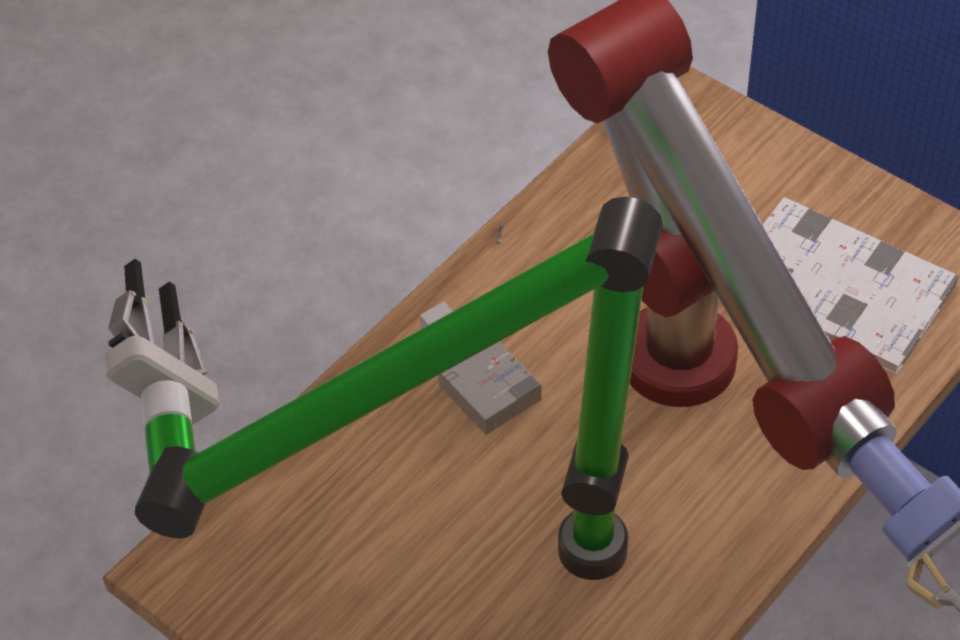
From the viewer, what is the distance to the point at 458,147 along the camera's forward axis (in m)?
3.53

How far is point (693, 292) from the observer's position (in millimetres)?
1997

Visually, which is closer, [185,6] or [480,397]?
[480,397]

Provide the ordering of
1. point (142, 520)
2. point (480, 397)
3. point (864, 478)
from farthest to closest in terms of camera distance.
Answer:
point (480, 397), point (864, 478), point (142, 520)

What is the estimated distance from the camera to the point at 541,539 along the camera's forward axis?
2.05 metres

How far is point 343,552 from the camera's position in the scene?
204.4 centimetres

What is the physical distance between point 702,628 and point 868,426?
0.853 feet

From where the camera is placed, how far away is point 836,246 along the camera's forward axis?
226.1 cm

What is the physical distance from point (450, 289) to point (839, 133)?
0.73 meters

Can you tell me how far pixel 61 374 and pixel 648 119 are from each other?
5.207 ft

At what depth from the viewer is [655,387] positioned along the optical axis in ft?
6.97

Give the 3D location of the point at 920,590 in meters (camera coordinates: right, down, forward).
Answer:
(0.419, 0.258, 1.888)

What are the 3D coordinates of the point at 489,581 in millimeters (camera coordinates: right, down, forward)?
(10, 266, 2018)

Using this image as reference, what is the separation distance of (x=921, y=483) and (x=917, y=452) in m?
1.17

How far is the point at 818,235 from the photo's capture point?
2272mm

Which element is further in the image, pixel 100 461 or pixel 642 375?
pixel 100 461

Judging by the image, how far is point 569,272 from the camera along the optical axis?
1635mm
